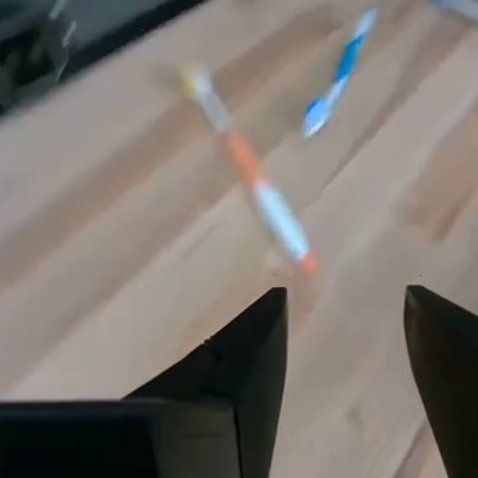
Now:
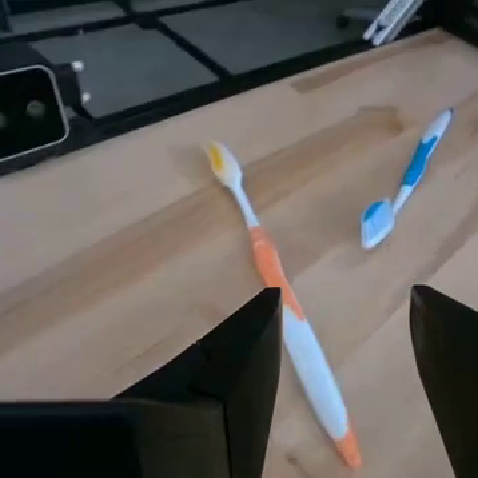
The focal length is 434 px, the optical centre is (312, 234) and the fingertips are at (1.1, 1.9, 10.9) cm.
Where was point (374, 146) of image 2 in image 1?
[312, 47]
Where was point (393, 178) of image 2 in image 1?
[327, 75]
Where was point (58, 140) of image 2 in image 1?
[53, 70]
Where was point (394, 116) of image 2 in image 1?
[326, 18]
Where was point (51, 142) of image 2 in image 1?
[49, 73]
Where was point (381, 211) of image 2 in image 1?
[316, 108]
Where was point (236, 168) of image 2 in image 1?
[204, 82]
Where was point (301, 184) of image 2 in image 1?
[254, 90]
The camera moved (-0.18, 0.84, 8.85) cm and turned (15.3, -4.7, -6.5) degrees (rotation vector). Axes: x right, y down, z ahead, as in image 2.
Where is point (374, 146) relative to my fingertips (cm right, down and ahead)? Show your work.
Match in image 1: (312, 47)
Lens distortion: small
With the camera's turn undone = (312, 47) rotated by (-15.3, 4.7, 6.5) degrees = (360, 175)
Parallax in y = 175 - 146 = 29 px
Pixels from centre = 175 - 234 = -59 px
Depth = (focal length · move down - pixels from centre · move ahead) / parallax = (434 · 0.84 - (-59) · 8.85) / 29 = (364.56 - (-522.15)) / 29 = 886.71 / 29 = 30.6 cm
Right of the camera = (x - centre x) · depth / focal length = (374 - 312) · 30.6 / 434 = 4.4 cm
Down from the camera = (y - centre y) · depth / focal length = (146 - 234) · 30.6 / 434 = -6.2 cm
From the fingertips = (right, down, depth) - fingertips = (4.4, -6.2, 30.6) - (1.1, 1.9, 10.9) = (3.3, -8.1, 19.7) cm
Is that point where the fingertips would close? no
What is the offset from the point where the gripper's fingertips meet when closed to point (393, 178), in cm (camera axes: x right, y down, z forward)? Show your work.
Match in image 1: (327, 75)
Lens distortion: small
With the camera's turn undone = (327, 75) rotated by (-15.3, 4.7, 6.5) degrees = (372, 201)
Parallax in y = 201 - 178 = 23 px
Pixels from centre = 201 - 234 = -33 px
Depth = (focal length · move down - pixels from centre · move ahead) / parallax = (434 · 0.84 - (-33) · 8.85) / 23 = (364.56 - (-292.05)) / 23 = 656.61 / 23 = 28.5 cm
Right of the camera = (x - centre x) · depth / focal length = (393 - 312) · 28.5 / 434 = 5.3 cm
Down from the camera = (y - centre y) · depth / focal length = (178 - 234) · 28.5 / 434 = -3.7 cm
From the fingertips = (right, down, depth) - fingertips = (5.3, -3.7, 28.5) - (1.1, 1.9, 10.9) = (4.2, -5.6, 17.6) cm
Is that point where the fingertips would close? no
